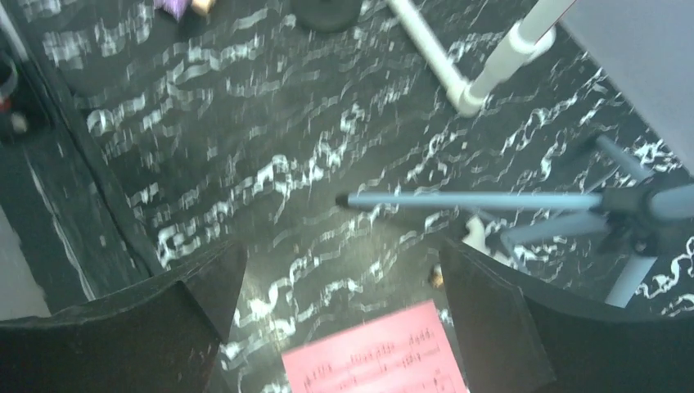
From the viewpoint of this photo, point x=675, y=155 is 52.0 centimeters away.
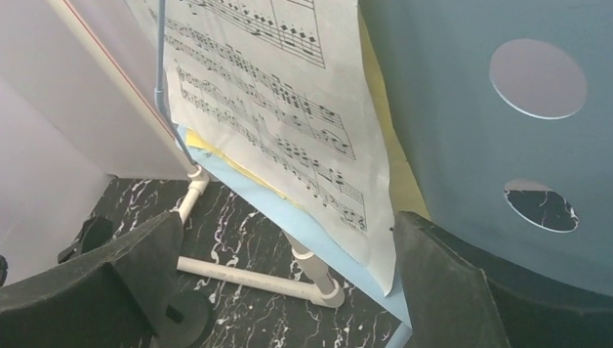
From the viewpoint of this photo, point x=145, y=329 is 11.3 centimeters away.
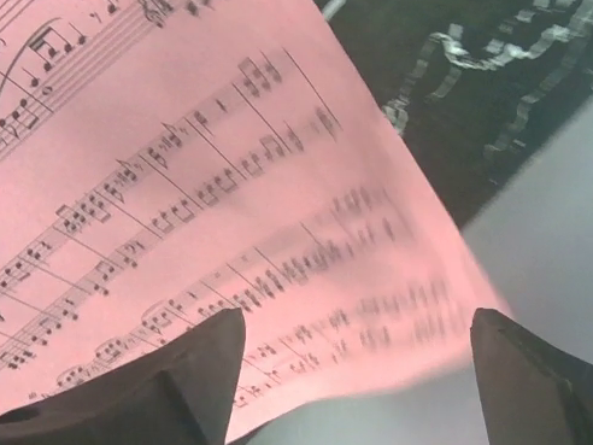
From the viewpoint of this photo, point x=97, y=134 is 16.9 centimeters away.
